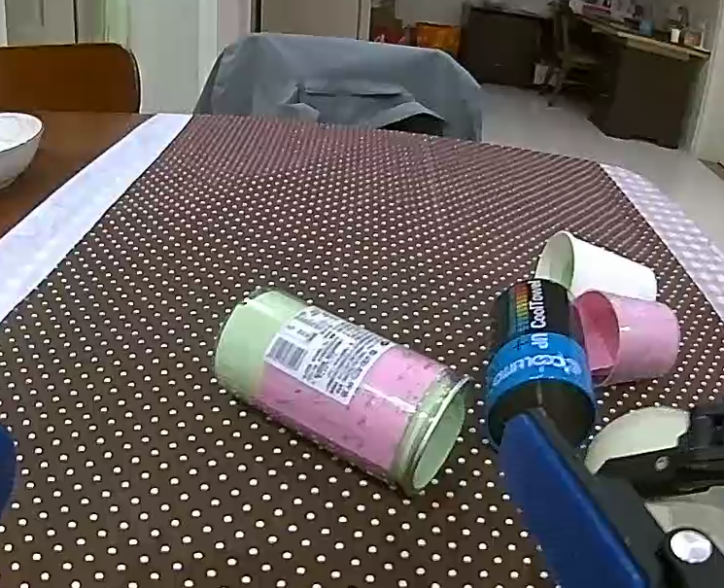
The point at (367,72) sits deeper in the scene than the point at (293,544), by 29.6 in.
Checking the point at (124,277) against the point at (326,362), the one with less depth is the point at (326,362).
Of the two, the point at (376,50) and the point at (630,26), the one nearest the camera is the point at (376,50).
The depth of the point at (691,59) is 134.6 in.
